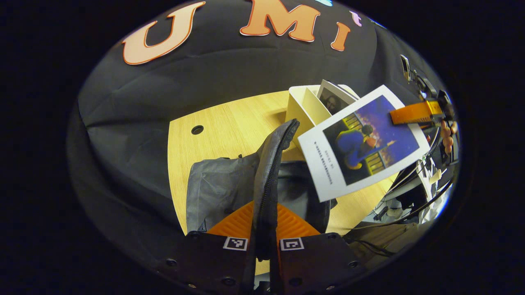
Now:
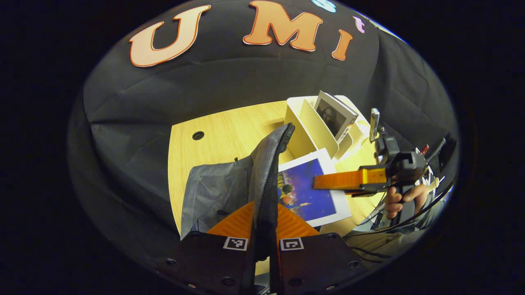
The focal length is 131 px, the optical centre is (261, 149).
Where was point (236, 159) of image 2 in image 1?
[240, 155]
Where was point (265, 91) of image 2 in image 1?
[265, 81]
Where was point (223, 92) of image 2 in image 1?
[221, 84]
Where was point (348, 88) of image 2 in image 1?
[348, 78]
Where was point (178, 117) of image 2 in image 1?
[175, 112]
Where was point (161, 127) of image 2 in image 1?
[159, 124]
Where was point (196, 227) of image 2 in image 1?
[203, 227]
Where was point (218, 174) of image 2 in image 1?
[223, 171]
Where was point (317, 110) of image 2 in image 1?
[320, 99]
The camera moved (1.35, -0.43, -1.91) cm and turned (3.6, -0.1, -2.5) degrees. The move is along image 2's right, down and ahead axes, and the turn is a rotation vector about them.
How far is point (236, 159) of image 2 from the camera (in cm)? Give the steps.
In image 1: (240, 155)
Lens distortion: small
Corrected for the turn = (240, 155) rotated by (-3.6, 0.1, 2.5) degrees = (240, 162)
Parallax in x = 240 − 236 = 4 px, too small to triangulate
Depth by eye ≈ 45.8 cm
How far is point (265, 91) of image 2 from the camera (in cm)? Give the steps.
In image 1: (265, 81)
Lens distortion: too large to triangulate
Depth by eye ≈ 59.9 cm
